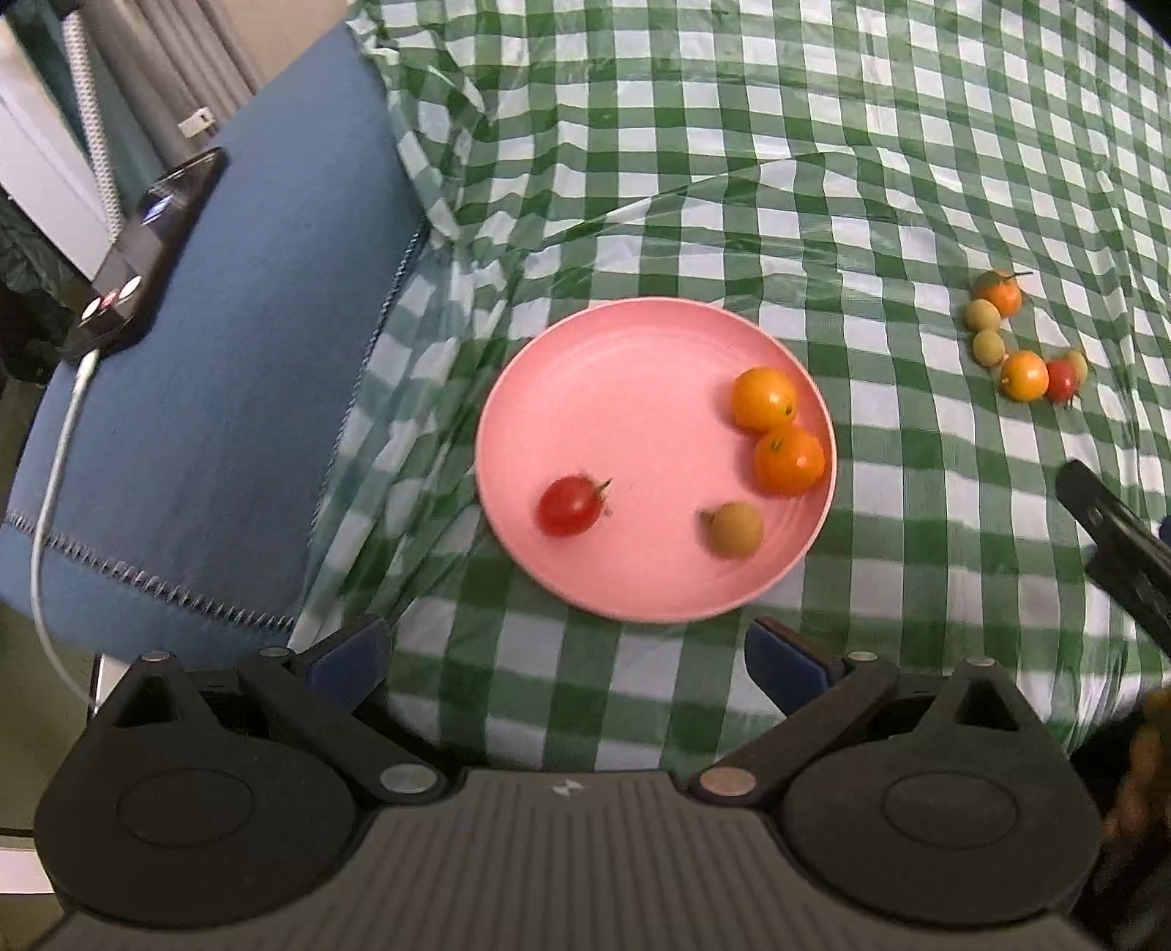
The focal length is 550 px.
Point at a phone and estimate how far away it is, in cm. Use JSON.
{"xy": [147, 249], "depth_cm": 21.1}
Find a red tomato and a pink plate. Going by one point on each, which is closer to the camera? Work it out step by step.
Red tomato: at (569, 505), depth ≈ 27.6 cm
Pink plate: at (630, 381), depth ≈ 32.3 cm
Depths: 27.6 < 32.3
Closer to the camera: red tomato
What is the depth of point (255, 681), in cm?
7.7
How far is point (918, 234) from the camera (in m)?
0.345
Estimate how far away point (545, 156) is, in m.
0.406
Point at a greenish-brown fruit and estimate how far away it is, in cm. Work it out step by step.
Position in the image: (734, 529)
Edges: (735, 501), (735, 559)
Size in the image = 559 - 501 = 58 px
Actual size ≈ 3.0 cm
Distance = focal length · actual size / size in the image = 550 · 3.0 / 58 = 28.4 cm
